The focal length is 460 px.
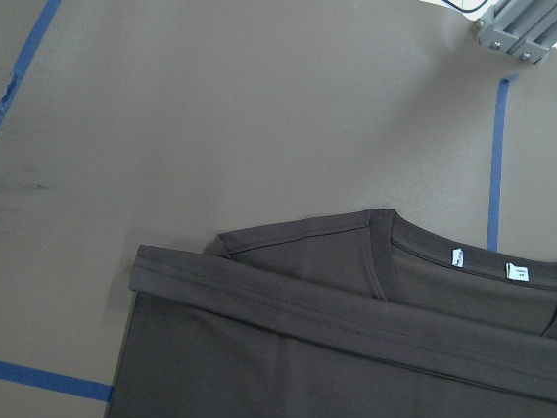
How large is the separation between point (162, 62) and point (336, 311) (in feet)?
0.790

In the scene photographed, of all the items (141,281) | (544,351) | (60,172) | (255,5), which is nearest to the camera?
(141,281)

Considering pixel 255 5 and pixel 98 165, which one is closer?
pixel 98 165

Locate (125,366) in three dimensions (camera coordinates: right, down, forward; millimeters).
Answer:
(-100, 103, 296)

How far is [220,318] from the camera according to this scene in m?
0.318

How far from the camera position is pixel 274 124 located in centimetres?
37.7

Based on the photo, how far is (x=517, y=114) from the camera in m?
0.432

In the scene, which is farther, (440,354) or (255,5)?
(255,5)

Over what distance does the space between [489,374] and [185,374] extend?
0.229m

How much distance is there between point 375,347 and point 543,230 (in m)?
0.193

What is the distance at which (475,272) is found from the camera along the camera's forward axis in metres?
0.369

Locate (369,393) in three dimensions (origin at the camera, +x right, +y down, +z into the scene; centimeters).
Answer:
(6.5, 13.2, 32.1)

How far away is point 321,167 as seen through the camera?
37.4 centimetres

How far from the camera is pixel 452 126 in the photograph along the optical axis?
412 mm

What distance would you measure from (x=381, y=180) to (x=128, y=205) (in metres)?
0.202

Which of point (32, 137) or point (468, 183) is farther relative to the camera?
point (468, 183)

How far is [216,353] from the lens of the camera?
12.19 inches

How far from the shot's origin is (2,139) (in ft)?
1.077

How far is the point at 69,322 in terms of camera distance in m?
0.299

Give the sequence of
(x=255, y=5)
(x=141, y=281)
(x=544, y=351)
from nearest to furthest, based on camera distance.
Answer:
(x=141, y=281)
(x=544, y=351)
(x=255, y=5)

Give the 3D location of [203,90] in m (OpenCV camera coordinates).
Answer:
(-0.061, -0.096, 0.374)

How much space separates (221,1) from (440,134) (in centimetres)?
22.6

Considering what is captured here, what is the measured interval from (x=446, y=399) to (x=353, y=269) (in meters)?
0.117
